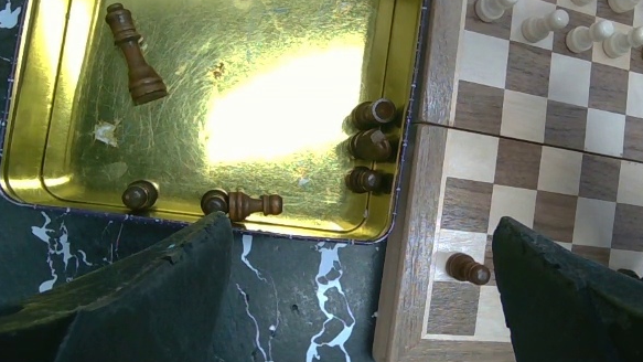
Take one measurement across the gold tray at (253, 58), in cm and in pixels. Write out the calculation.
True size ≈ 17.4 cm
Opposite edges: (23, 31), (411, 78)
Apparent size = √((411 − 23)² + (78 − 31)²) = 391 px
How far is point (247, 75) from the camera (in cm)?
26.0
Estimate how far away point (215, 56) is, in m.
0.26
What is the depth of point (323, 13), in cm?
27.3
